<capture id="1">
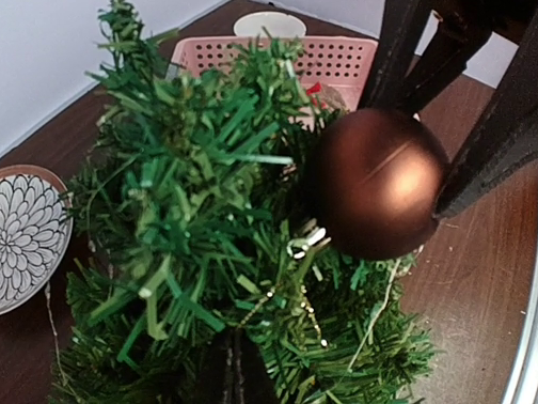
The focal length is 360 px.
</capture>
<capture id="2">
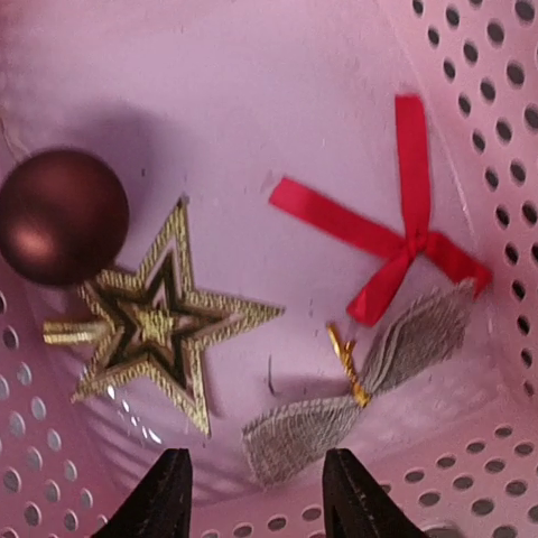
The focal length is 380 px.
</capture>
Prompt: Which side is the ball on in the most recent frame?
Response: left

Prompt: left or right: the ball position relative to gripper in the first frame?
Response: right

